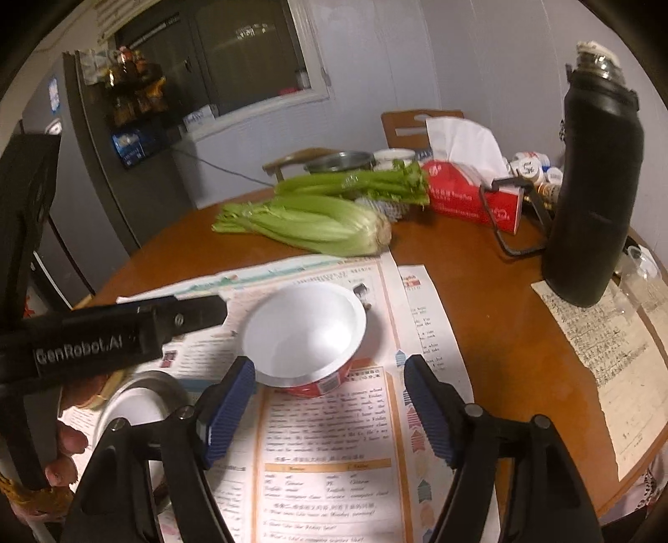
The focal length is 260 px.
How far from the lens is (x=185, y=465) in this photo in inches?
1.94

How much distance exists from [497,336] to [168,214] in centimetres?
141.2

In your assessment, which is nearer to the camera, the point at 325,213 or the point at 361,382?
the point at 361,382

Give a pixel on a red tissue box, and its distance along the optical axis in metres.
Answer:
(472,196), 0.318 metres

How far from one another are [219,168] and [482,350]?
1495 mm

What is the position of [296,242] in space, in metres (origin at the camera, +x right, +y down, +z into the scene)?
(-0.052, -0.074, 0.375)

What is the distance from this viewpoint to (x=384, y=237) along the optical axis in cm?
31.3

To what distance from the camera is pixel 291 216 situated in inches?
14.75

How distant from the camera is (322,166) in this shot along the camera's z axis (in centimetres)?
56.6

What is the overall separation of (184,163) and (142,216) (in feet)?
1.608

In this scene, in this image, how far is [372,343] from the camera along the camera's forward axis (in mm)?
232

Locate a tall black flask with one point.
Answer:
(593, 188)

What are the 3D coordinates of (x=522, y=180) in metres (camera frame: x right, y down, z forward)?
(0.279, -0.162, 0.270)

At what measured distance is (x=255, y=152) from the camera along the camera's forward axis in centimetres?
120.6

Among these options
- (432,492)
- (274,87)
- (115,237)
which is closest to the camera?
(432,492)

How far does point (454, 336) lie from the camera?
218 millimetres

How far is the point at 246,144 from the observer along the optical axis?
1.167 metres

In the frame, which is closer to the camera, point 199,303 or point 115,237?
point 199,303

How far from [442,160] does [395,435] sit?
38.9 cm
